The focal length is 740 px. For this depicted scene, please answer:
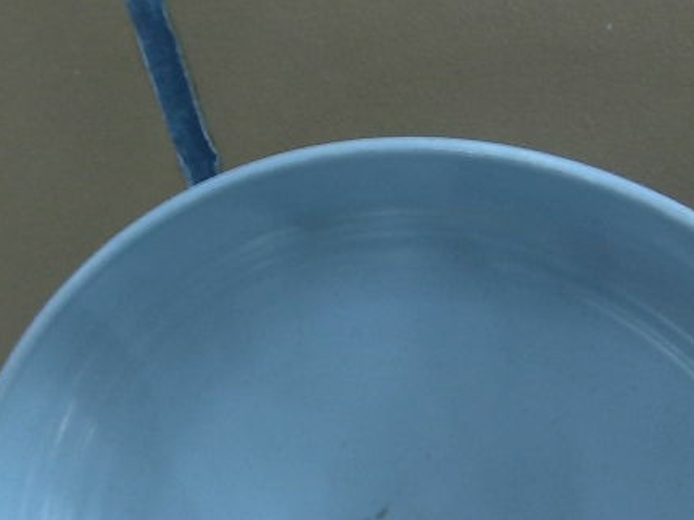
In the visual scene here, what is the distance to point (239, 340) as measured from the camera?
0.542 ft

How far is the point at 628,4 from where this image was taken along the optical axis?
0.150 metres

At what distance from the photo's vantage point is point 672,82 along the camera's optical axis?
14.7cm

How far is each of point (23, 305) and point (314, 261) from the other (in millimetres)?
84

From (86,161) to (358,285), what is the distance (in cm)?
7.8

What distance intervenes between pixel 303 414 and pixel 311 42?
3.28 inches

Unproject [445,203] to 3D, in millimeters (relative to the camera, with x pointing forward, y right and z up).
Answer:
(142, 19, 11)

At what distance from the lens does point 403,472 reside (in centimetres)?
15.8

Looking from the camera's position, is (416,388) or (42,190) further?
(42,190)

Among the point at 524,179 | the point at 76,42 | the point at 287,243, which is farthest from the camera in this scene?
the point at 76,42

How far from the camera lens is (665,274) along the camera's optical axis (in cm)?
13.2

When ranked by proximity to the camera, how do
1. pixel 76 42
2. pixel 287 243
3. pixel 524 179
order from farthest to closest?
pixel 76 42 > pixel 287 243 > pixel 524 179

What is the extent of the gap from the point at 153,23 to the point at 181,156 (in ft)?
0.109

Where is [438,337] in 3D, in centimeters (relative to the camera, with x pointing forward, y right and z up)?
(15.5, 1.9, -1.6)

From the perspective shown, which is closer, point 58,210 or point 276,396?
point 276,396

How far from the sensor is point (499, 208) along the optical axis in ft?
0.456

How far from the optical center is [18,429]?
0.163 m

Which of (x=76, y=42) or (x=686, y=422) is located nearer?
(x=686, y=422)

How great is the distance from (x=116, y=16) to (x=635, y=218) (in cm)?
13.0

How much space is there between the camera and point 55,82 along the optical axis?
18.9 cm

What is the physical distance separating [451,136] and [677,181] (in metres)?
0.046

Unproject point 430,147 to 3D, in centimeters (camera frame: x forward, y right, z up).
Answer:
(13.5, 1.5, 2.0)

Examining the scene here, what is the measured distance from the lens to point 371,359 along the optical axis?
15.9 centimetres
